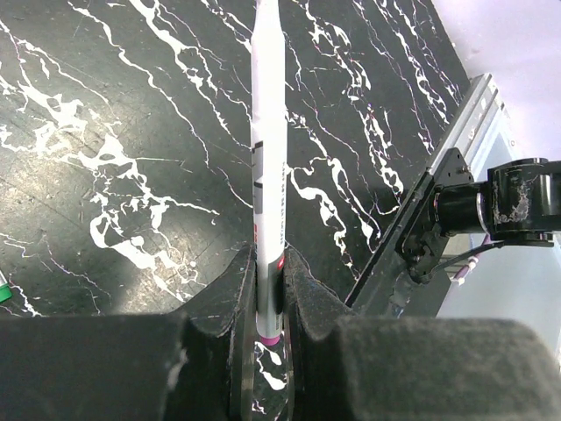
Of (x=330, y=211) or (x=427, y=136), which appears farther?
(x=427, y=136)

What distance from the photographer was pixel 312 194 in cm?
32.7

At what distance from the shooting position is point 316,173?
0.332 meters

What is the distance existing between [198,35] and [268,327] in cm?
24.1

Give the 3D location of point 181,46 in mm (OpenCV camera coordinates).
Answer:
(-72, -128, 263)

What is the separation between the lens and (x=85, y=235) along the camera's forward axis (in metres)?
0.216

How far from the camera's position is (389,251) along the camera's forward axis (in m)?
0.387

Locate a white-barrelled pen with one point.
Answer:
(268, 149)

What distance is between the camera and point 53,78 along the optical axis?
212 millimetres

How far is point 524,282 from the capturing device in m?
0.598

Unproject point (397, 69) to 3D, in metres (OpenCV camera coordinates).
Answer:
(0.153, -0.178, 0.425)

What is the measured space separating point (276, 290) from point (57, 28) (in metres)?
0.221

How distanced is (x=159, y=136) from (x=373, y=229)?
0.240 meters

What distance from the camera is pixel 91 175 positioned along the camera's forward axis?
0.220 meters

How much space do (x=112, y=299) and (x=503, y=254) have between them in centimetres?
58.7

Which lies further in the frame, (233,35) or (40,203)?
(233,35)

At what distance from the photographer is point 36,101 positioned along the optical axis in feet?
0.677

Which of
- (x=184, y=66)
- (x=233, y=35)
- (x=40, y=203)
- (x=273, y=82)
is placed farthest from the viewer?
(x=233, y=35)
